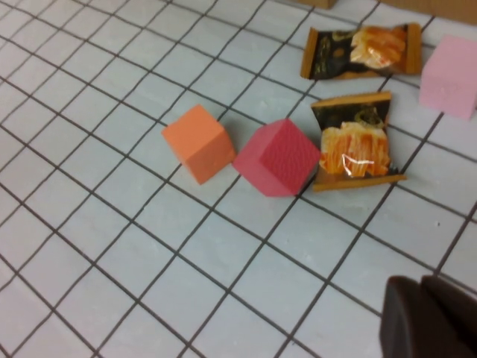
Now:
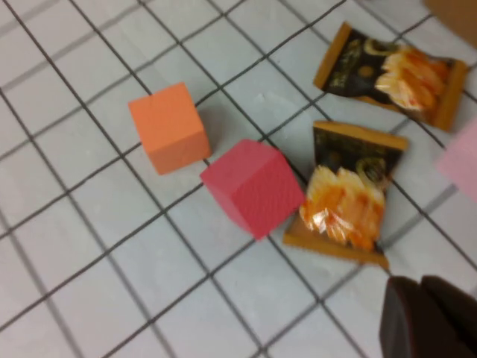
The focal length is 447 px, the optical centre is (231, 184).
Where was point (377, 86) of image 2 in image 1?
[351, 59]
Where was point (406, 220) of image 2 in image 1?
[412, 151]
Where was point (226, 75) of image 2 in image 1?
[230, 98]
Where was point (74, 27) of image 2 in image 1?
[103, 105]
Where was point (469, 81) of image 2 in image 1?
[425, 37]
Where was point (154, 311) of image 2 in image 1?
[228, 283]
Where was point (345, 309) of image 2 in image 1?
[387, 232]
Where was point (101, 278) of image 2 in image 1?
[177, 273]
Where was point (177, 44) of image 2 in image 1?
[185, 90]
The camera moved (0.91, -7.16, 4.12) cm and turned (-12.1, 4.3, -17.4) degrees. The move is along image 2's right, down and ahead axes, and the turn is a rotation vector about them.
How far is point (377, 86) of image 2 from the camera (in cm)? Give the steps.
Same point in image 1: (351, 59)
Lens distortion: small
Without the rotation = (351, 59) rotated by (12.1, -4.3, 17.4) degrees = (372, -5)
Disparity in y = -5 - 86 = -91 px
Pixels from centre = -5 - 184 = -189 px
Depth = (focal length · move down - pixels from centre · move ahead) / disparity = (447 · (-7.16) - (-189) · 4.12) / (-91) = (-3200.52 - (-778.68)) / (-91) = -2421.84 / (-91) = 26.6 cm
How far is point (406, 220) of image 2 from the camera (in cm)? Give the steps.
Same point in image 1: (412, 151)
Lens distortion: small
Without the rotation = (412, 151) rotated by (12.1, -4.3, 17.4) degrees = (394, 109)
Disparity in y = 109 - 220 = -111 px
Pixels from centre = 109 - 184 = -75 px
Depth = (focal length · move down - pixels from centre · move ahead) / disparity = (447 · (-7.16) - (-75) · 4.12) / (-111) = (-3200.52 - (-309)) / (-111) = -2891.52 / (-111) = 26.0 cm
